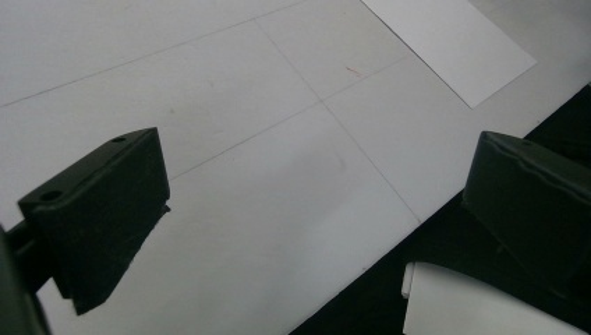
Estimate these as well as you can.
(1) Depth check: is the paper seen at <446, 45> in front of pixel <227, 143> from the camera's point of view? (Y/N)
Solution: N.
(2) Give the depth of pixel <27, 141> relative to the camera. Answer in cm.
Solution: Approximately 17.3 cm.
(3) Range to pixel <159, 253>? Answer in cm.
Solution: Approximately 16.1 cm.
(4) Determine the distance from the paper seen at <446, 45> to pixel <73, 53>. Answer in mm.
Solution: Approximately 295 mm.
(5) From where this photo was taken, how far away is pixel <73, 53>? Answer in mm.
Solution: Approximately 202 mm.
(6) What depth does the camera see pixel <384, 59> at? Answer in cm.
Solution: Approximately 24.9 cm.
